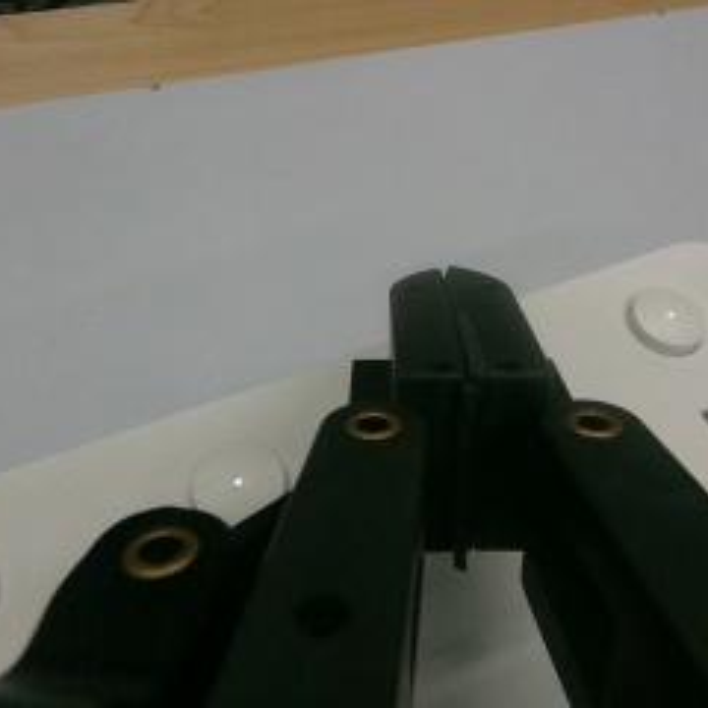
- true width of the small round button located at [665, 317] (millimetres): 15
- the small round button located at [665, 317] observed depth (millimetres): 121
